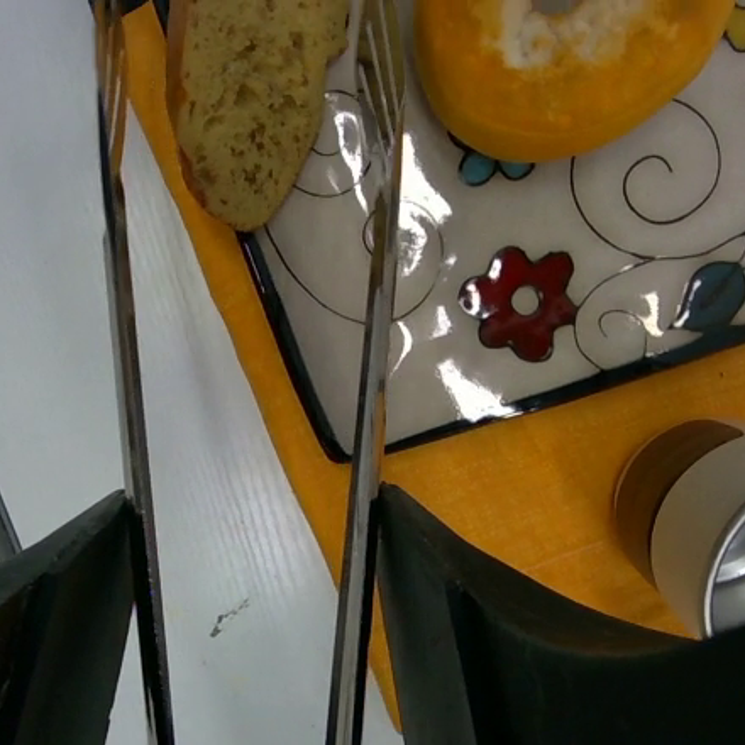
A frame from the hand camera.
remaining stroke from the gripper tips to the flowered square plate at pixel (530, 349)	0.077 m.
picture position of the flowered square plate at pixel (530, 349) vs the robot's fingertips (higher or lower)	Higher.
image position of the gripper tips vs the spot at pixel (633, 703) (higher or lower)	Higher.
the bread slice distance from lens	0.194 m.
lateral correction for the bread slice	Left 0.003 m.
